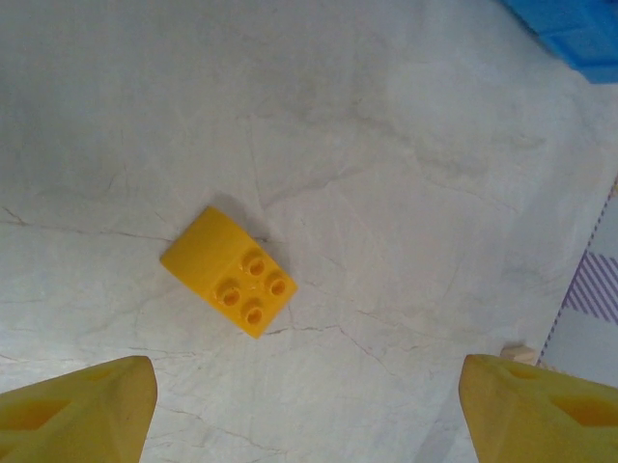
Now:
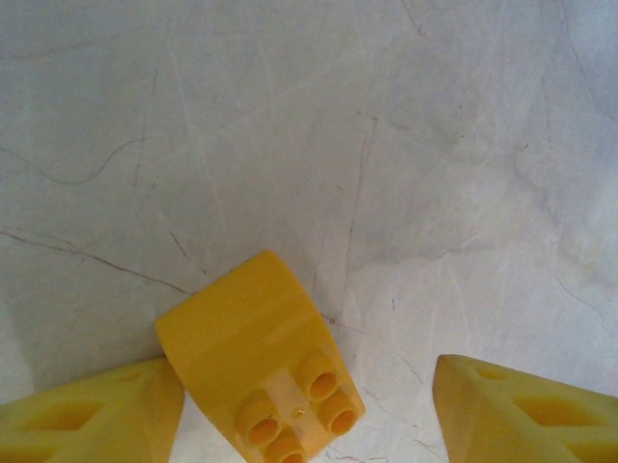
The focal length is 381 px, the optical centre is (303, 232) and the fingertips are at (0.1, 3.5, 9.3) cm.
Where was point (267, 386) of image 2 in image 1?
[228, 275]
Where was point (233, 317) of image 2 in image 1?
[200, 246]
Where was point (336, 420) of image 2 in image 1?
[273, 286]
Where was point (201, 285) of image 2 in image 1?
[178, 235]
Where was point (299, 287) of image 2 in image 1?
[231, 222]
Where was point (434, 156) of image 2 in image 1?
[295, 126]
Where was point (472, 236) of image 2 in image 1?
[343, 166]
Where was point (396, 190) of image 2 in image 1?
[277, 153]
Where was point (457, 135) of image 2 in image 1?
[306, 109]
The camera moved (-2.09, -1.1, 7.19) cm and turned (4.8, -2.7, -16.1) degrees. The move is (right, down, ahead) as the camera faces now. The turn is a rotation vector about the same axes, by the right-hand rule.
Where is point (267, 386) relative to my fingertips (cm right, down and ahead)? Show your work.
Same point in image 1: (228, 275)
Lens distortion: small
With the camera's turn undone = (228, 275) rotated by (-4.8, 2.7, 16.1) degrees = (232, 287)
Parallax in y = 287 - 386 = -99 px
Pixels from centre = 287 - 232 = 55 px
Depth = (focal length * move down - pixels from centre * move ahead) / parallax = (381 * (-1.1) - 55 * 7.19) / (-99) = (-419.1 - 395.45) / (-99) = -814.55 / (-99) = 8.2 cm
Right of the camera = (x - centre x) * depth / focal length = (267 - 303) * 8.2 / 381 = -0.8 cm
Down from the camera = (y - centre y) * depth / focal length = (386 - 232) * 8.2 / 381 = 3.3 cm
From the fingertips = (right, down, depth) - fingertips = (-0.8, 3.3, 8.2) - (0.1, 3.5, 9.3) = (-0.9, -0.2, -1.1) cm
Would closing now pinch that exact spot? yes
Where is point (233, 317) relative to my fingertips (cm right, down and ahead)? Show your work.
Same point in image 1: (200, 246)
Lens distortion: small
With the camera's turn undone = (200, 246) rotated by (-4.8, 2.7, 16.1) degrees = (214, 251)
Parallax in y = 251 - 317 = -66 px
Pixels from centre = 251 - 232 = 19 px
Depth = (focal length * move down - pixels from centre * move ahead) / parallax = (381 * (-1.1) - 19 * 7.19) / (-66) = (-419.1 - 136.61) / (-66) = -555.71 / (-66) = 8.4 cm
Right of the camera = (x - centre x) * depth / focal length = (233 - 303) * 8.4 / 381 = -1.5 cm
Down from the camera = (y - centre y) * depth / focal length = (317 - 232) * 8.4 / 381 = 1.9 cm
From the fingertips = (right, down, depth) - fingertips = (-1.5, 1.9, 8.4) - (0.1, 3.5, 9.3) = (-1.6, -1.6, -0.9) cm
Would closing now pinch that exact spot? no
